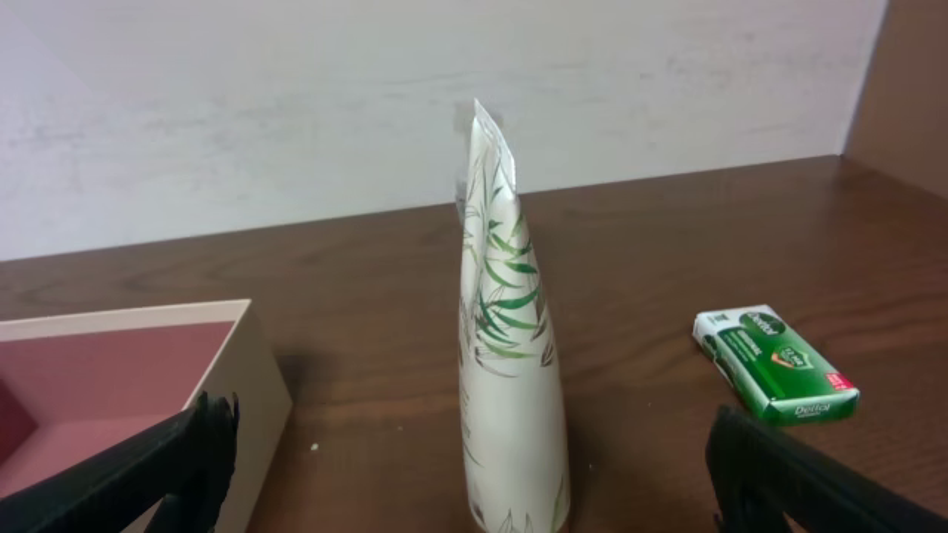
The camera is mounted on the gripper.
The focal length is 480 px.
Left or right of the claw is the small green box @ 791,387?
right
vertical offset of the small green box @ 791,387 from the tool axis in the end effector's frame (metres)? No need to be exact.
down by 0.11 metres
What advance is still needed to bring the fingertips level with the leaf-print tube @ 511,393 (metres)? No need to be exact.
approx. 0.07 metres
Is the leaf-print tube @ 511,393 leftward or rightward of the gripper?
right
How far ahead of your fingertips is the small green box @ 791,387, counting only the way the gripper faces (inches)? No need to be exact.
approx. 6 inches
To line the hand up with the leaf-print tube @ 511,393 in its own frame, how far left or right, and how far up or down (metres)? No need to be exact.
right by 0.02 metres, down by 0.04 metres
